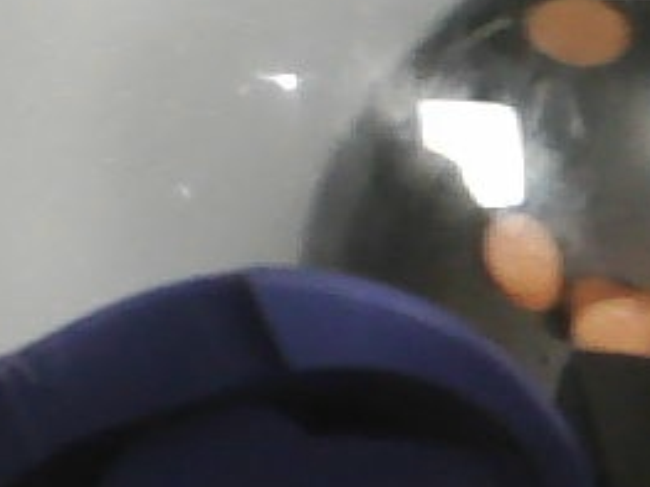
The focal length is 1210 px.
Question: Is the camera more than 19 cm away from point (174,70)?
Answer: yes

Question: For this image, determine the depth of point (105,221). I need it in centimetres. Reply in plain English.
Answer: The z-distance from the camera to point (105,221) is 29.8 cm.

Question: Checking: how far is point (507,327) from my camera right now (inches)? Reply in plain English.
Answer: The distance between the lens and point (507,327) is 11.9 in.

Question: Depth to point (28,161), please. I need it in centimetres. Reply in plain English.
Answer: Seen from the camera, point (28,161) lies at a depth of 29.5 cm.

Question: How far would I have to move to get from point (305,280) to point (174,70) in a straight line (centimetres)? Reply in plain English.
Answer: The actual distance between point (305,280) and point (174,70) is close to 21.9 cm.

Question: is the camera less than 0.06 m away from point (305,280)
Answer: no

